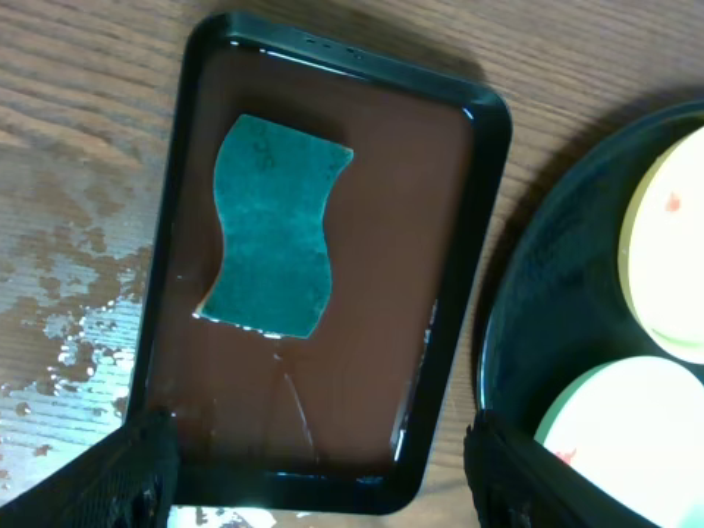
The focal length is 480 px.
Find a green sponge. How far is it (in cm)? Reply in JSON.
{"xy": [280, 166], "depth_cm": 26.1}
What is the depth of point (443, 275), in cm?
32.3
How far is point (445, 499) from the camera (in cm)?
36.2
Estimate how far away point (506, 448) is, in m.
0.082
